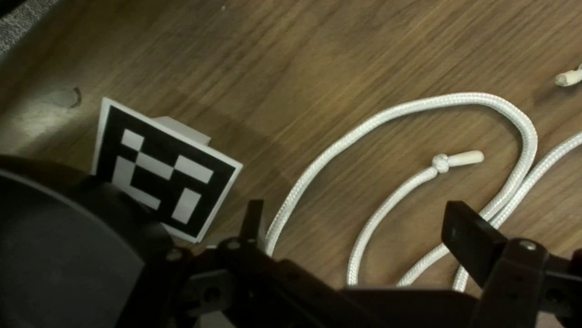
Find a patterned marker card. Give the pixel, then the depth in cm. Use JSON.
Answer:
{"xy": [168, 168], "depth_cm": 16.3}

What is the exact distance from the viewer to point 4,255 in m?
0.18

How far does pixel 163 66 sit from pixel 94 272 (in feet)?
0.41

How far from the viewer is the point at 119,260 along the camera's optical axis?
191 mm

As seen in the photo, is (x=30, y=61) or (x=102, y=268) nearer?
(x=30, y=61)

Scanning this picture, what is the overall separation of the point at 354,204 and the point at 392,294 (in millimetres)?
106

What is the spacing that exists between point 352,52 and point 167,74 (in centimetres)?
9.8

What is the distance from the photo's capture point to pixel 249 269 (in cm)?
9.8

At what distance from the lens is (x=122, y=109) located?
147 millimetres

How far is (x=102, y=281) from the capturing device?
194 millimetres

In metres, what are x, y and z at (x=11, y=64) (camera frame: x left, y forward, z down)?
(0.141, 0.167, -0.051)

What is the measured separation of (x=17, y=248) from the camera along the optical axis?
0.607ft

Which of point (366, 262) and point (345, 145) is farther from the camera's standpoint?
point (366, 262)

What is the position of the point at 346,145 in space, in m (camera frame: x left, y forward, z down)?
(-0.030, 0.186, -0.011)

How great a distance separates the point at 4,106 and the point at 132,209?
3.72 inches

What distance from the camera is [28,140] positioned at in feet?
0.58

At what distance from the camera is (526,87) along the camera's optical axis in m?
0.19

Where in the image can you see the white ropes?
[393,198]

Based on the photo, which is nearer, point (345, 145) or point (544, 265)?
point (544, 265)
